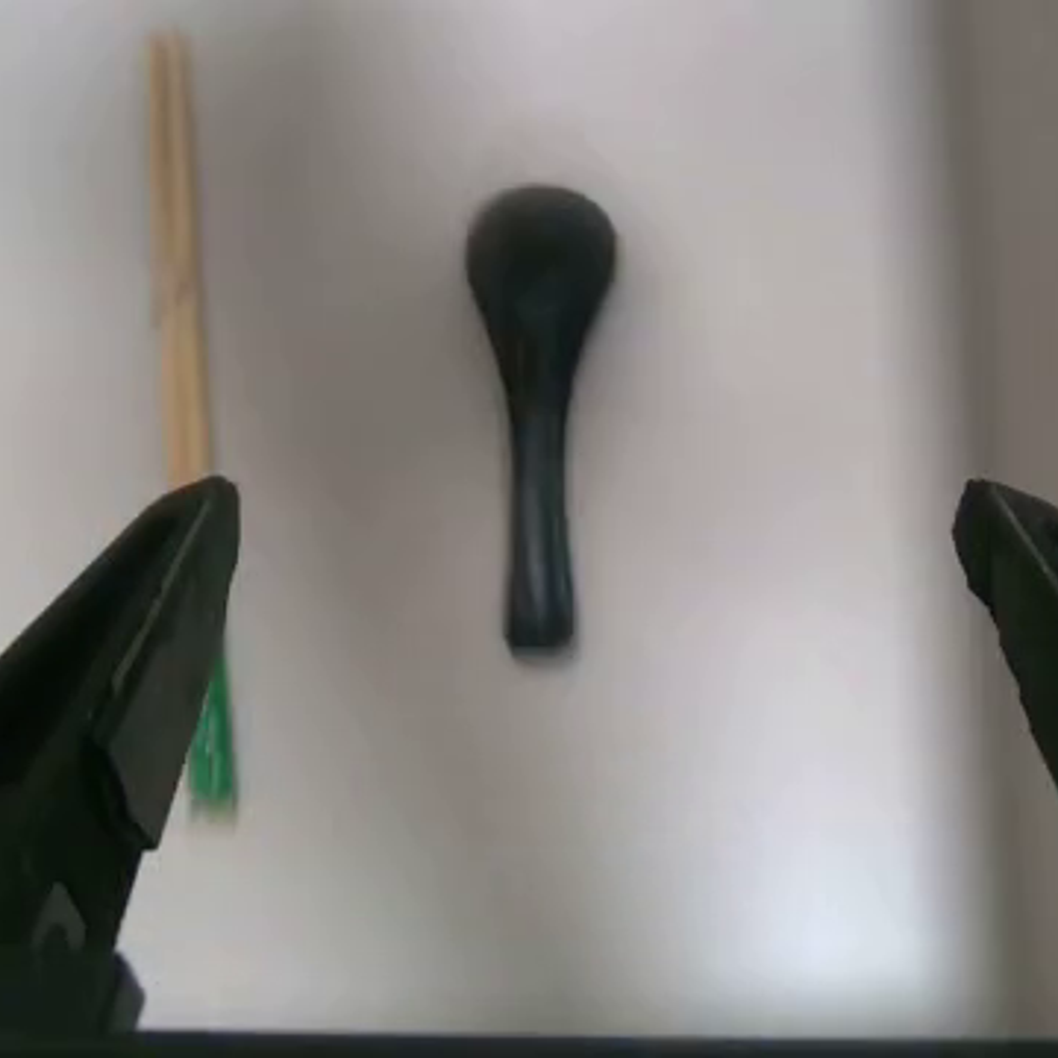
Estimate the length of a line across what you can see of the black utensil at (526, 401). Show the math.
Actual size ≈ 13.3 cm
Edge pixels: (505, 641), (546, 190)
Size in pixels = √((546 − 505)² + (641 − 190)²) = 453 px
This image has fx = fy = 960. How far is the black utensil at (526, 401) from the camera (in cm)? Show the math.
Distance from the camera = focal length × actual size / size in pixels = 960 × 13.3 / 453 = 28.2 cm
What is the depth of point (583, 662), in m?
0.30
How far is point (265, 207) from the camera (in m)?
0.28
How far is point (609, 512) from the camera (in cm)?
30.2
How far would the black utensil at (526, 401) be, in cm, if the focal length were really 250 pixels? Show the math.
Distance from the camera = focal length × actual size / size in pixels = 250 × 13.3 / 453 = 7.3 cm
